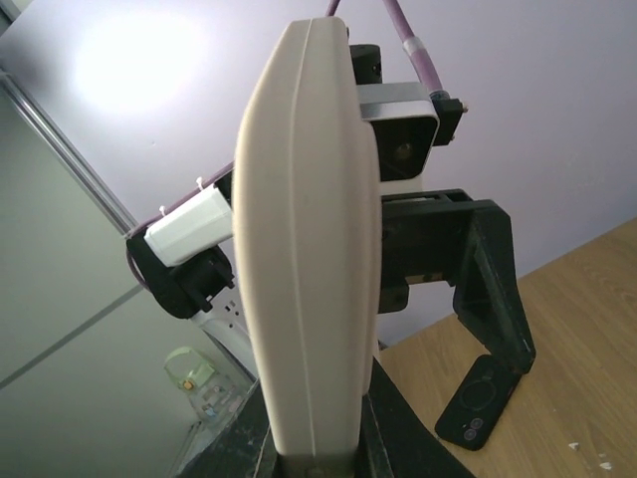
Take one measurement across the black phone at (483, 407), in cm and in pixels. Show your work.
Actual size ≈ 7.1 cm
Edge pixels: (456, 391), (499, 417)
Size in the image = sqrt((499 - 456)^2 + (417 - 391)^2) = 50 px
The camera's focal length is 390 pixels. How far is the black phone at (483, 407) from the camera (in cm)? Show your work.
Depth = focal length * actual size / size in the image = 390 * 7.1 / 50 = 55.4 cm
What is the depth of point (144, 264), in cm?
48.0
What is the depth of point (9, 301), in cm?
92.4
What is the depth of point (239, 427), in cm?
6.0
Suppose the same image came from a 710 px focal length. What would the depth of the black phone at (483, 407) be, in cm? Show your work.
Depth = focal length * actual size / size in the image = 710 * 7.1 / 50 = 100.8 cm
